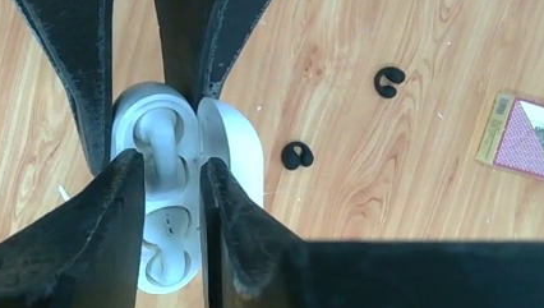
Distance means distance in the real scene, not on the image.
Query: What is the direct line distance between pixel [58, 99] and pixel [324, 37]?
Result: 21.6 centimeters
Query: In this image, which is closer: pixel [58, 99] or pixel [324, 37]?
Result: Pixel [58, 99]
Query: From the camera, how far is pixel [502, 99]?
Result: 52.8 centimeters
Query: Measure the straight-line distance from pixel [88, 142] to pixel [438, 200].
Result: 44.1 centimeters
Query: What depth would a depth sensor at the camera report for pixel [479, 23]?
Result: 50.5 centimeters
Query: Pixel [296, 298]: more than 6 centimeters from the lens or not? Answer yes or no.
Result: No
